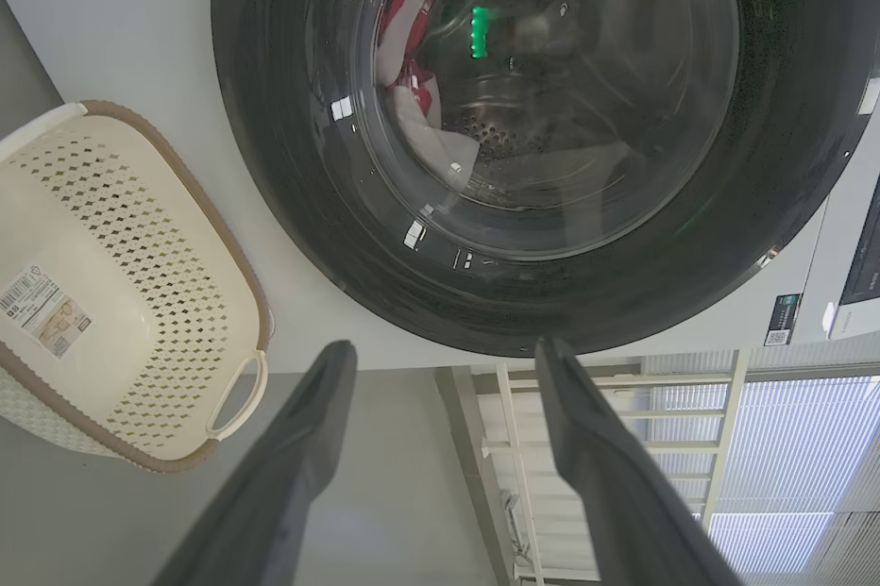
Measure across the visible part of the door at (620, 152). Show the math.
Actual span ≈ 47.2 cm
Edge pixels: (242, 152), (854, 152)
Span in pixels = 854 − 242 = 612 px
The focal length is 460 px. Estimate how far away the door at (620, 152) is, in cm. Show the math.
Distance = focal length × actual span ÷ span in pixels = 460 × 47.2 ÷ 612 = 35.5 cm
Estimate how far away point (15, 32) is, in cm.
41.6
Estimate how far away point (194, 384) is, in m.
0.495
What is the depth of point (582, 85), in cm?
42.0
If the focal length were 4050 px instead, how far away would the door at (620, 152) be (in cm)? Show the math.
Distance = focal length × actual span ÷ span in pixels = 4050 × 47.2 ÷ 612 = 312.4 cm
